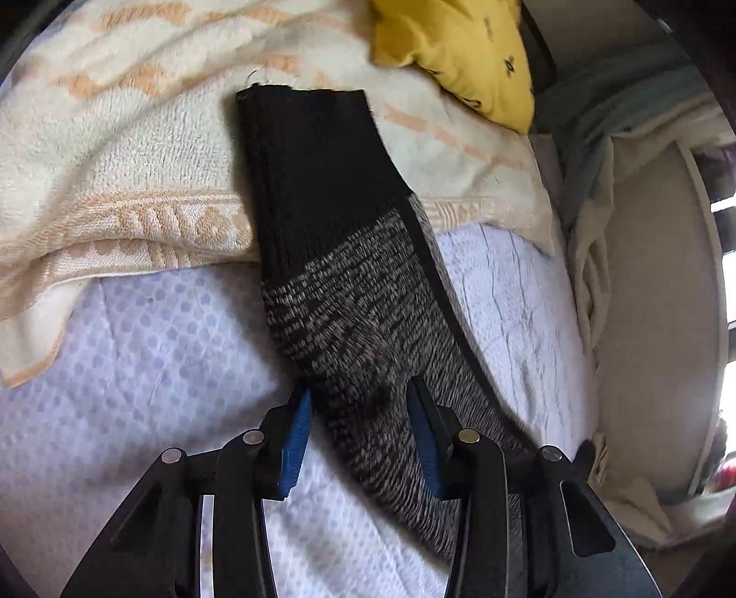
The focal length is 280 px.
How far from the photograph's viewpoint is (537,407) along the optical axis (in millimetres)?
304

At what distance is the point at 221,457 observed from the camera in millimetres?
61

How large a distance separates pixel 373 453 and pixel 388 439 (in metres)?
0.011

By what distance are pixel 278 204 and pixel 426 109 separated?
0.184 m

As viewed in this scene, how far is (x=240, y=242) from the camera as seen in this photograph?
0.328 ft

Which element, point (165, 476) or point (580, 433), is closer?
point (165, 476)

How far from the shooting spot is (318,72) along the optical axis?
109 mm

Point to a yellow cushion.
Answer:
(465, 50)

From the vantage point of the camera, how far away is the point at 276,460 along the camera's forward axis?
0.214 feet

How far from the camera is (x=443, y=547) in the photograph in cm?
14.1

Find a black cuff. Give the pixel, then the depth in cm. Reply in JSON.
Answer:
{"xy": [313, 169], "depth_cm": 11.3}

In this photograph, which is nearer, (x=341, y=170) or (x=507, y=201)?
(x=341, y=170)

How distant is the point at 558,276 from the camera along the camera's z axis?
463 millimetres

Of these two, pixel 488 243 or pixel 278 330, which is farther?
pixel 488 243

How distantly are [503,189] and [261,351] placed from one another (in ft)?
1.037

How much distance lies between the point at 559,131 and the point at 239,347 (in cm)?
81.5

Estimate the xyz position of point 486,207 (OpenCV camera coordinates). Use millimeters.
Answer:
(132, -109, 258)

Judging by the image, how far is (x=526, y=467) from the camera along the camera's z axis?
61 mm

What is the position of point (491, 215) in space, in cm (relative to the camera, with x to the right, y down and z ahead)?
(14.2, -10.4, 26.8)
